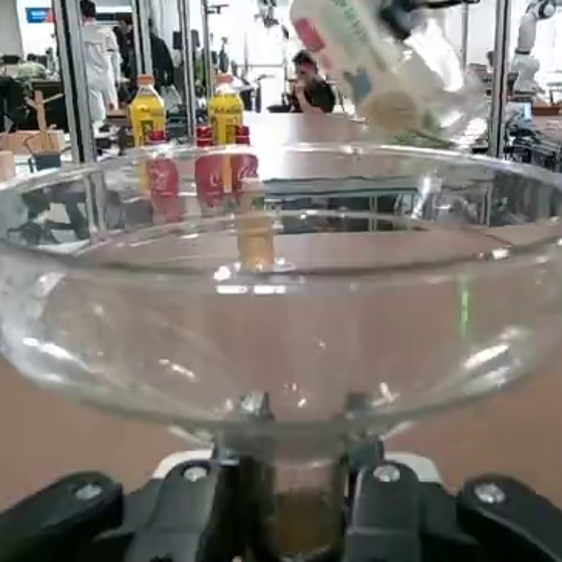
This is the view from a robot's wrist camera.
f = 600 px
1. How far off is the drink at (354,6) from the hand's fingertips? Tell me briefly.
My estimate: 26.1 cm.
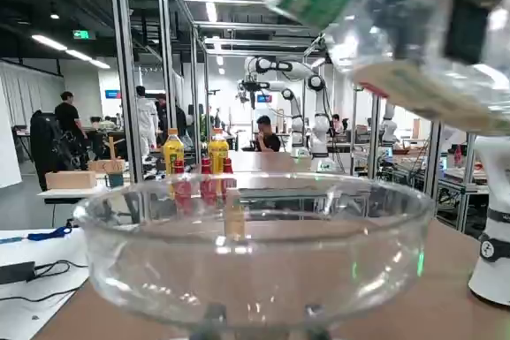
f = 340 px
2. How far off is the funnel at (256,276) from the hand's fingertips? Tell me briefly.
My estimate: 7.6 cm.
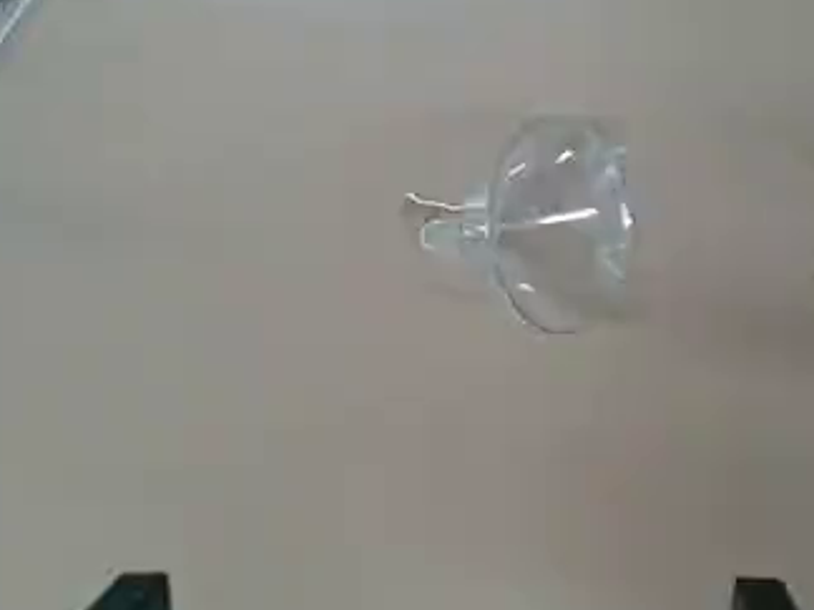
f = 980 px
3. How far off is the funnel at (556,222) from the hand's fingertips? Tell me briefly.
My estimate: 40.5 cm.
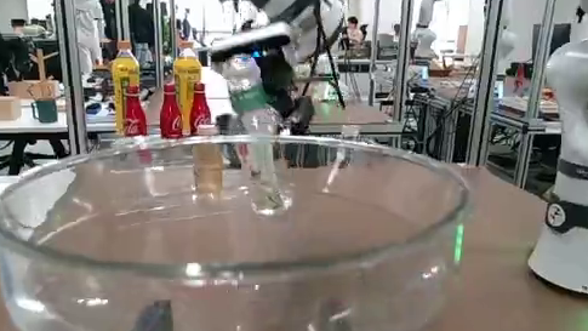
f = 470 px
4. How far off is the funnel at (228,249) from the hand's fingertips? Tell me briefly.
My estimate: 3.3 cm.
